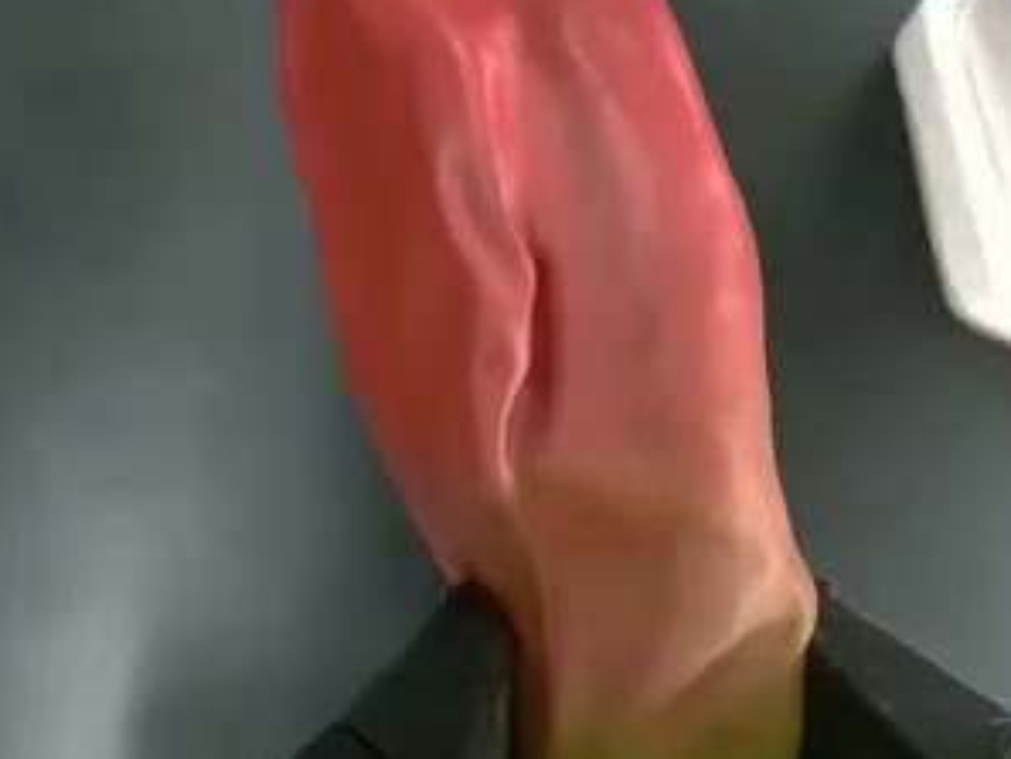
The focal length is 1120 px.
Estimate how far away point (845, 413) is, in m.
0.23
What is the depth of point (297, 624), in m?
0.21
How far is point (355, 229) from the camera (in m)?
0.11
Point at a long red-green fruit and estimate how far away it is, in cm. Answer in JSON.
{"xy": [525, 202], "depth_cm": 9.7}
